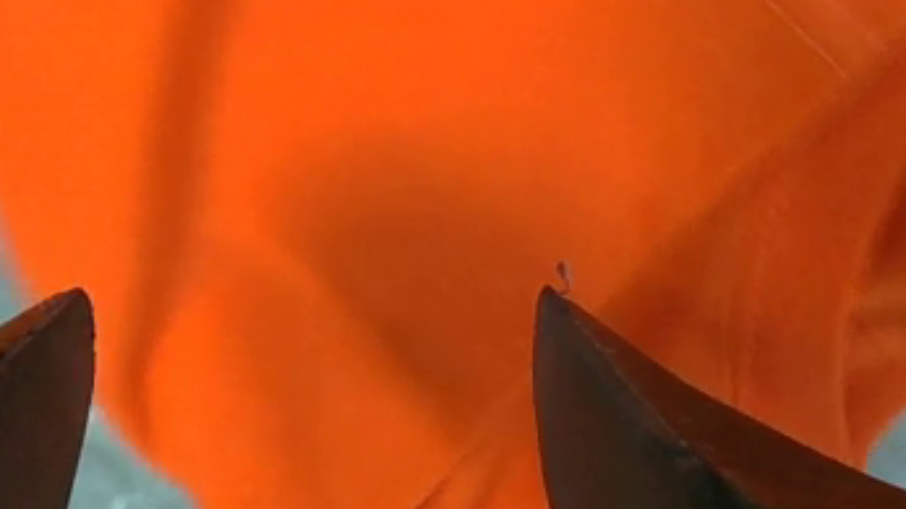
Forward gap along the gripper's axis between gripper tips and the shirt at <379, 353>? [millimeters] Answer in a sentence.

Ignoring sideways offset, the shirt at <379, 353> is ahead of the fingertips along the tool axis by 22 mm.

What lateral correction lines the TCP up with the shirt at <379, 353>? [millimeters] Answer in a sentence.

The TCP must translate sideways to align with the shirt at <379, 353>, by 12 mm right.

